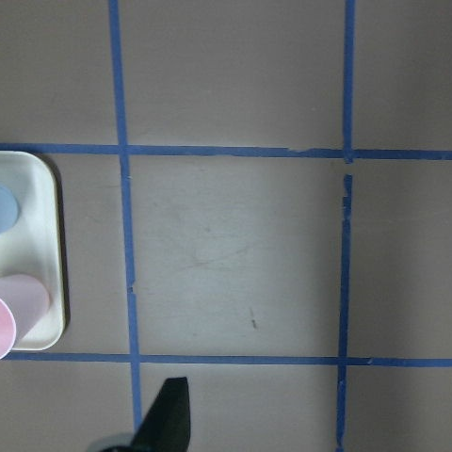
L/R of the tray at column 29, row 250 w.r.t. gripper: left
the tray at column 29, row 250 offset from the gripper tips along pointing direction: 32 cm
